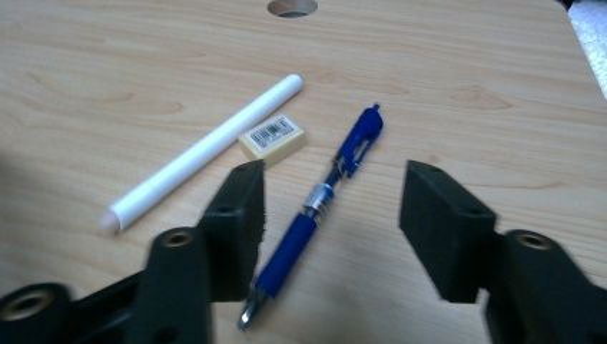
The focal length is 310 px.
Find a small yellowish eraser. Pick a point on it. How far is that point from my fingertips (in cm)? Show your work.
Where the fingertips would meet: at (327, 189), depth ≈ 11.2 cm
Small yellowish eraser: at (272, 135), depth ≈ 17.6 cm
Ahead = object depth - fingertip depth = 17.6 - 11.2 = 6.4 cm
Right of the fingertips ≈ -2.6 cm
Down from the fingertips ≈ -2.7 cm
Total distance = √(ahead² + right² + down²) = √(6.4² + (-2.6)² + (-2.7)²) = 7.4 cm
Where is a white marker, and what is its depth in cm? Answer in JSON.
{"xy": [206, 146], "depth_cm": 17.5}
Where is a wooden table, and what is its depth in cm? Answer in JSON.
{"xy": [465, 79], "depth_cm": 22.5}
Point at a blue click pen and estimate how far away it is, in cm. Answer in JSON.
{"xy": [329, 197], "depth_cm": 15.5}
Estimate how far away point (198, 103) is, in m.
0.215
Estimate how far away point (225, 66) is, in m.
0.242
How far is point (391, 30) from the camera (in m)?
0.271
